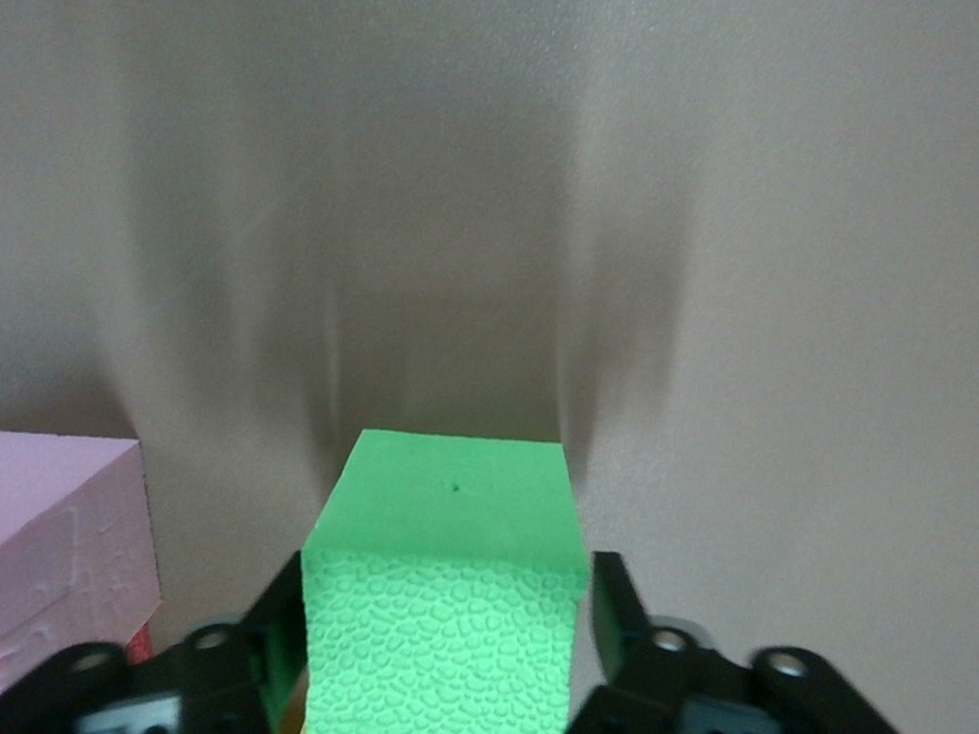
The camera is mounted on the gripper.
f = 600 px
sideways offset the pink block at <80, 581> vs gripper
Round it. My estimate is 10 cm left.
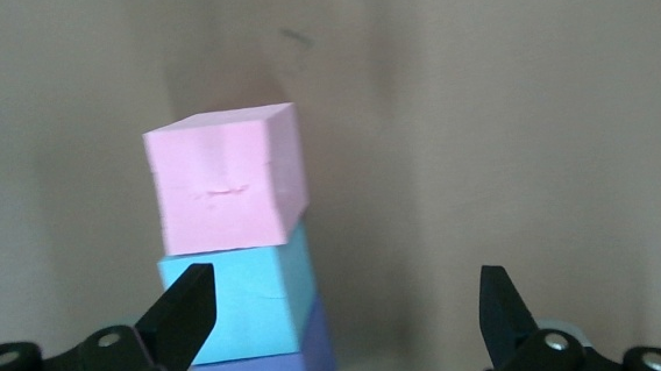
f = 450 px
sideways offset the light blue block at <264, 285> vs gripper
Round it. My estimate is 5 cm left.
